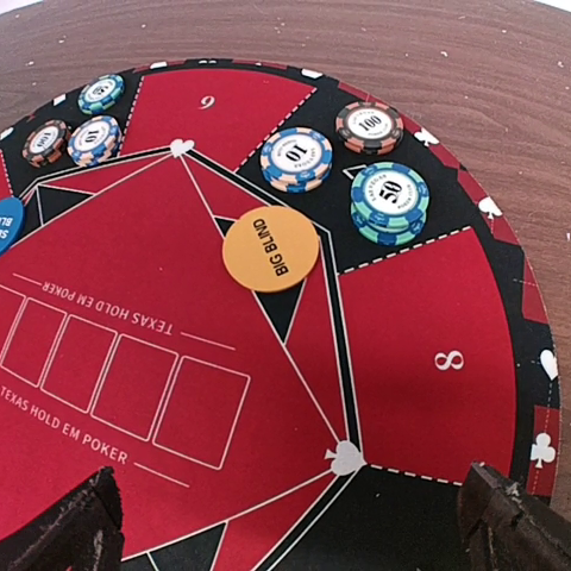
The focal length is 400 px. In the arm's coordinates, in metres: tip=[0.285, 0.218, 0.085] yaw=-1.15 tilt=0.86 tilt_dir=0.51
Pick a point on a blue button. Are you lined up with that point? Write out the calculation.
Blue button: pixel (0, 226)
Where the gripper would land if lowered vertically: (312, 482)
Error right in the picture ≈ -0.210 m
Error up in the picture ≈ 0.145 m
Picture right, in the arm's axes = (cos(yaw), sin(yaw)) = (cos(-1.15), sin(-1.15)) = (0.408, -0.913)
Picture up, in the arm's axes = (-sin(yaw), cos(yaw)) = (0.913, 0.408)
Move = error right × picture right + error up × picture up = -0.210 × (0.408, -0.913) + 0.145 × (0.913, 0.408) = (0.047, 0.251) m
New position = tip + move = (0.285, 0.218) + (0.047, 0.251) = (0.332, 0.469) m
Distance to move = √(0.047² + 0.251²) = 0.255 m
Lined up (within 0.02 m)? 0.255 ≥ 0.02, so no
